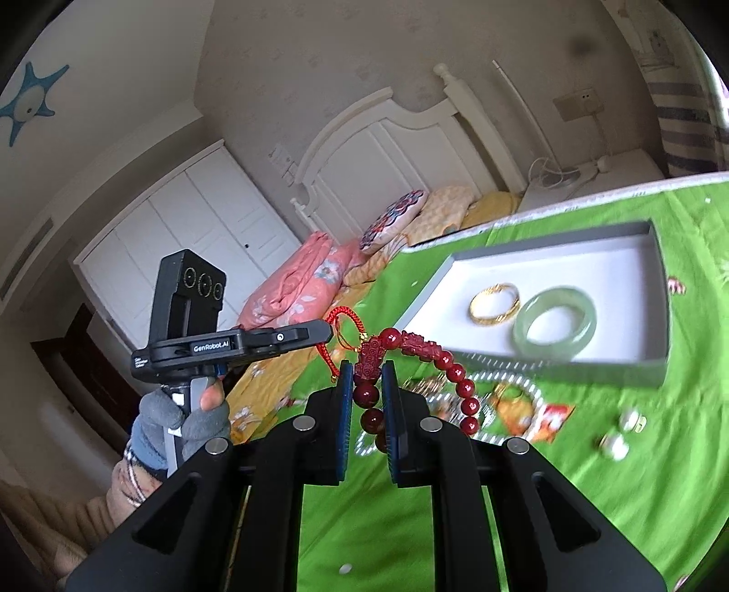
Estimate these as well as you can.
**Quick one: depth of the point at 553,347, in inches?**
7.0in

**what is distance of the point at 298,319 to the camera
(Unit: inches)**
45.4in

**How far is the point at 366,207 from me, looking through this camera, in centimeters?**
156.8cm

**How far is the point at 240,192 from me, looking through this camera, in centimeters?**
218.5cm

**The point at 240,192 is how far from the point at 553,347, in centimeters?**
257.3cm

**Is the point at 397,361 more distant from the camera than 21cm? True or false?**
true

